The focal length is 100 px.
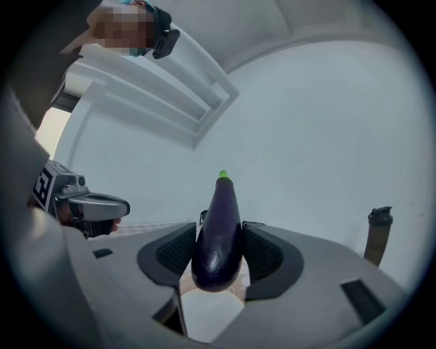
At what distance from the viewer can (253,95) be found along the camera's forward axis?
2.247ft

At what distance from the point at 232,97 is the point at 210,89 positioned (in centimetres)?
21.3

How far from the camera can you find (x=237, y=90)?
2.503 ft

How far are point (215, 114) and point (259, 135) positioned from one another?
560mm

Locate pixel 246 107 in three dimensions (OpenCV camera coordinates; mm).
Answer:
(215, -519, 708)

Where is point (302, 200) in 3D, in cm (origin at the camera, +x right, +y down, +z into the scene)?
(39.8, 12.5, 40.0)

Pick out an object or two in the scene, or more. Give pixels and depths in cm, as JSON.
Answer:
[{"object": "eggplant", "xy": [219, 232], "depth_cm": 9.5}]

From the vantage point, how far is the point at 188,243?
8.9cm

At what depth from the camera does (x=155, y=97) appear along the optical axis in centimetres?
74.9

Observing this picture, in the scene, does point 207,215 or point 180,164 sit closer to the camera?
point 207,215

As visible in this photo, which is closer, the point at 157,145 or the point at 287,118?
the point at 287,118

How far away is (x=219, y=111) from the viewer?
89.9 centimetres

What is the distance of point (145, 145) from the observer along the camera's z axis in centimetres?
68.6

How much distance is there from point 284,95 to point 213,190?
844 mm

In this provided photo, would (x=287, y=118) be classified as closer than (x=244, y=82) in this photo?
Yes

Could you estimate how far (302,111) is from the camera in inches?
17.47

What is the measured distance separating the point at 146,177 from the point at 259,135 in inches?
33.59

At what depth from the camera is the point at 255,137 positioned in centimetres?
61.9
